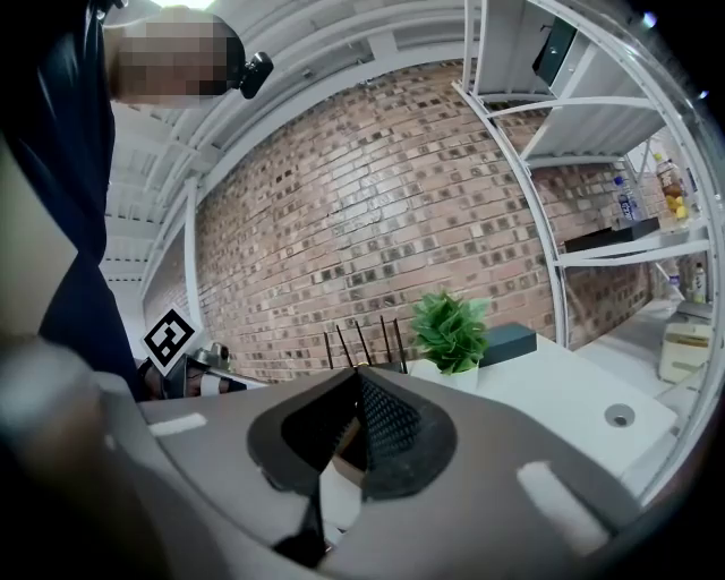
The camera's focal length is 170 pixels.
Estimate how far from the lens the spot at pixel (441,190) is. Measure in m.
0.605 m

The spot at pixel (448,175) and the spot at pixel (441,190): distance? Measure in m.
0.082 m

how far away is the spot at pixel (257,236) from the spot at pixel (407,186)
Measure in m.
0.881 m

